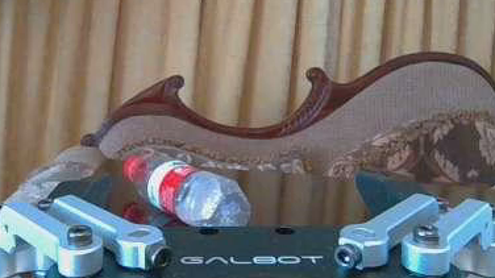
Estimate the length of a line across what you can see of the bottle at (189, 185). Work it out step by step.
Physical size ≈ 5.7 cm
Opposite edges: (173, 213), (199, 169)
Apparent size = √((199 - 173)² + (213 - 169)²) = 51 px
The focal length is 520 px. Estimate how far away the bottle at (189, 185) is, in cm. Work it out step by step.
Depth = focal length · physical size / apparent size = 520 · 5.7 / 51 = 58.1 cm
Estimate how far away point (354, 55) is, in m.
2.64
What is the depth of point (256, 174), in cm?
86.3
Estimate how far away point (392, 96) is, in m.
2.04
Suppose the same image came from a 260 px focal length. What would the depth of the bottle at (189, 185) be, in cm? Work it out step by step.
Depth = focal length · physical size / apparent size = 260 · 5.7 / 51 = 29.1 cm
